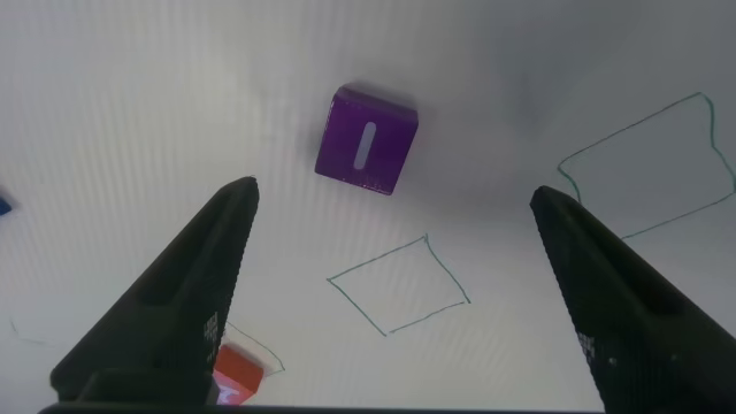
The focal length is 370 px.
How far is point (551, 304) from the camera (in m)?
0.174
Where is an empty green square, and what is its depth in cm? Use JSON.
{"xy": [400, 285], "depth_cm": 17.8}
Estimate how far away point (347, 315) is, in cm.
19.0
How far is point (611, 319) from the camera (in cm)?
8.4
